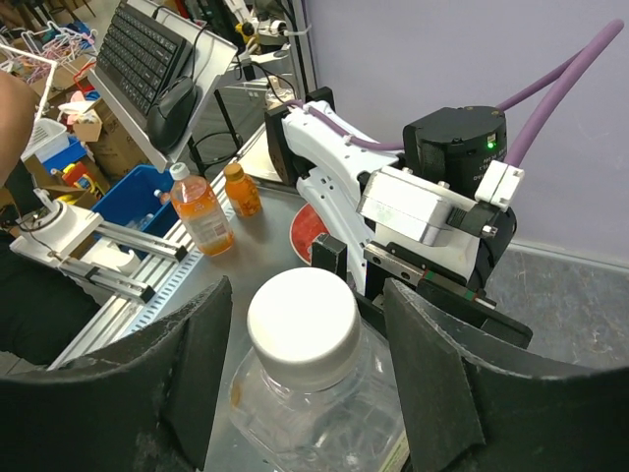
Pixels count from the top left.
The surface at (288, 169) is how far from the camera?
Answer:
53.8 cm
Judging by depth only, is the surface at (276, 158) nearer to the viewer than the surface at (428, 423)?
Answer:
no
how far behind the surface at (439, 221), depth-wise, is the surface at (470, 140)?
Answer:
5.6 cm
